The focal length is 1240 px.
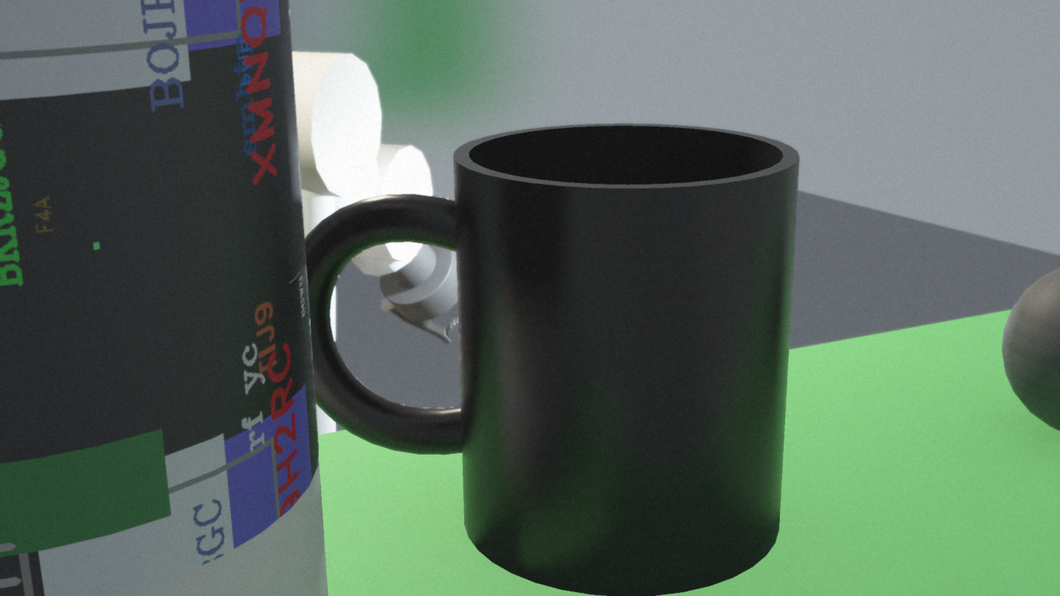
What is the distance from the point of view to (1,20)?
0.14 m

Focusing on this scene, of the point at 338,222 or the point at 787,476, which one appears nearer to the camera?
the point at 338,222

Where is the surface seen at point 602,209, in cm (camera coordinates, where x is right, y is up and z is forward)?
(1.2, 1.5, 21.3)

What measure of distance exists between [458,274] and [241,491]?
8.3cm

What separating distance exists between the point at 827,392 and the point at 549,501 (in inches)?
4.93

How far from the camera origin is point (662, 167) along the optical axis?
0.895ft

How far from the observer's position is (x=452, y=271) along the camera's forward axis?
4.082 feet

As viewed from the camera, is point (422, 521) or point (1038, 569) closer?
point (1038, 569)

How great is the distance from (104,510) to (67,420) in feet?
0.04

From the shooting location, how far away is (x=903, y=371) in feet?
1.14

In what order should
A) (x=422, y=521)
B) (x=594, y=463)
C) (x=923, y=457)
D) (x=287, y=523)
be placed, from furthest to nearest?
1. (x=923, y=457)
2. (x=422, y=521)
3. (x=594, y=463)
4. (x=287, y=523)

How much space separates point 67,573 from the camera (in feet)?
0.51

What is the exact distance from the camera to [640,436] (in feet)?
0.74

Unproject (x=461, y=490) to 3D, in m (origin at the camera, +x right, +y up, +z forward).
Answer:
(-0.015, -0.043, 0.278)

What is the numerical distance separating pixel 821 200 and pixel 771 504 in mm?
6359

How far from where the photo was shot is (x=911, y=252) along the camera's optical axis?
17.833ft

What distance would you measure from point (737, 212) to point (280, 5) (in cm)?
8.8

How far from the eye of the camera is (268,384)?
6.87 inches

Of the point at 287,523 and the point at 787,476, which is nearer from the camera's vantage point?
the point at 287,523

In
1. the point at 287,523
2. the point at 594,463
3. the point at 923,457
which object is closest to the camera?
the point at 287,523

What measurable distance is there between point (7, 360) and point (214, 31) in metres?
0.05

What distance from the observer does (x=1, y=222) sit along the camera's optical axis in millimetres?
142

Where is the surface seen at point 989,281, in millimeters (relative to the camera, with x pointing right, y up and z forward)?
(1850, 66, 5010)
